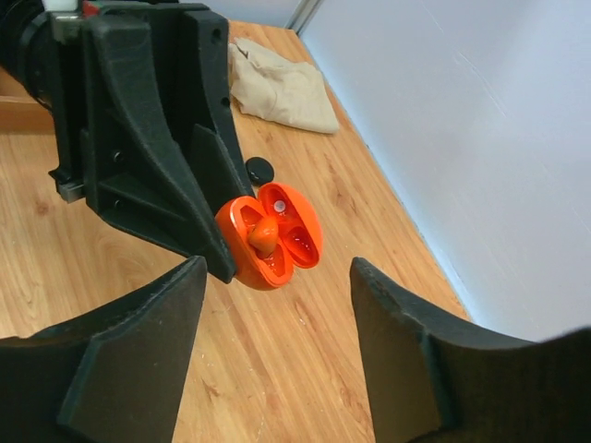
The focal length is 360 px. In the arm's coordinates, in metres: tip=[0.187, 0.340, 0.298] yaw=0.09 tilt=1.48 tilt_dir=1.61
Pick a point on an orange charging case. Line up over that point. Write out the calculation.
Orange charging case: at (271, 231)
Going straight down, the gripper lands at: (137, 378)
Gap right in the picture ≈ 0.001 m
Gap up in the picture ≈ 0.022 m
Picture right, in the arm's axes = (cos(yaw), sin(yaw)) = (cos(0.09), sin(0.09)) = (0.996, 0.090)
Picture up, in the arm's axes = (-sin(yaw), cos(yaw)) = (-0.090, 0.996)
Move = gap right × picture right + gap up × picture up = 0.001 × (0.996, 0.090) + 0.022 × (-0.090, 0.996) = (-0.001, 0.022) m
Target = tip + move = (0.187, 0.340) + (-0.001, 0.022) = (0.186, 0.362) m
Length of the move = √((-0.001)² + 0.022²) = 0.022 m
Lined up before the move (within 0.02 m)? 0.022 ≥ 0.02, so no
